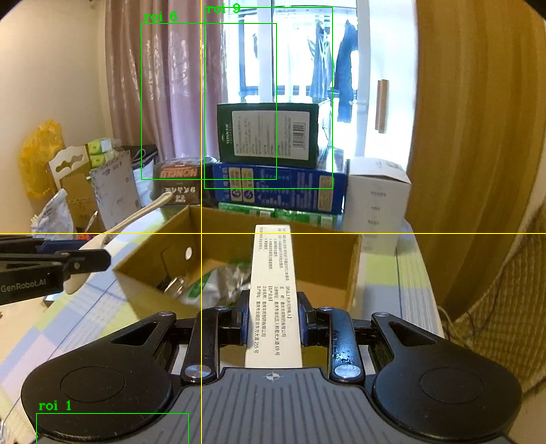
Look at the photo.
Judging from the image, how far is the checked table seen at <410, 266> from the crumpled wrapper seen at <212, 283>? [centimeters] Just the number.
42.4

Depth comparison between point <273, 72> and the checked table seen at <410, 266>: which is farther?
point <273, 72>

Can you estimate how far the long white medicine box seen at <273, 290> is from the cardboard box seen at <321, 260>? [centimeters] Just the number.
33.3

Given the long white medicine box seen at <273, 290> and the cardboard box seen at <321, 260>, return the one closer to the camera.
long white medicine box

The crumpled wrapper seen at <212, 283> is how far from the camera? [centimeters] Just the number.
40.1

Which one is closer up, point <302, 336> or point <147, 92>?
point <302, 336>

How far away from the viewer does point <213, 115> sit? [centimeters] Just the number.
145.6

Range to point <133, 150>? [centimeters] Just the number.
150.8

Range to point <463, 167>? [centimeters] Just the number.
55.1

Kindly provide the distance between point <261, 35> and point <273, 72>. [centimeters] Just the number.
27.6

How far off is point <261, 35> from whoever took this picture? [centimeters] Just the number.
126.8

